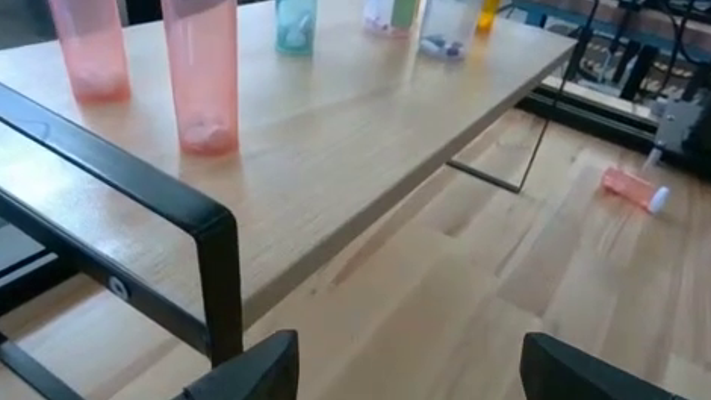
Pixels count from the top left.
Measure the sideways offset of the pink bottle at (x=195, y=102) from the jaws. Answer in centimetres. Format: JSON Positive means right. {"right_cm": -7.6}
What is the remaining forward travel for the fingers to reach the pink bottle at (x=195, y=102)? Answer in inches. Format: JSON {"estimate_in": 3.6}
